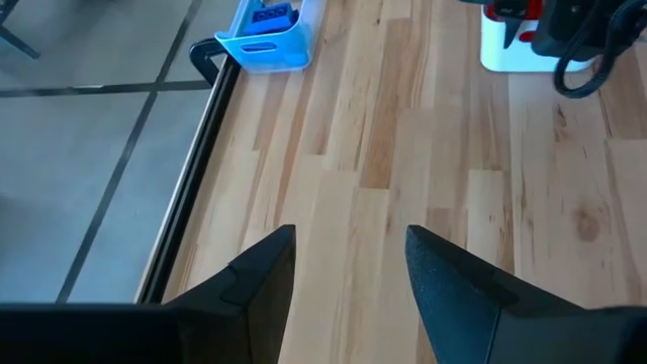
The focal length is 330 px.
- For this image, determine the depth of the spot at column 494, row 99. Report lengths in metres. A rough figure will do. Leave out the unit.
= 0.40
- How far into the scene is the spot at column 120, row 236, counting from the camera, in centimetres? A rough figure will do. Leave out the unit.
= 161
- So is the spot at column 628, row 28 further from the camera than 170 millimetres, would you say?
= Yes.
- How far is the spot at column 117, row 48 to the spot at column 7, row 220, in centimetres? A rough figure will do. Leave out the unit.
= 133
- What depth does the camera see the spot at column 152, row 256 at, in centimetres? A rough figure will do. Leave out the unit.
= 43
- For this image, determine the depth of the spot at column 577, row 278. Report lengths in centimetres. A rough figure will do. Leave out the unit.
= 30
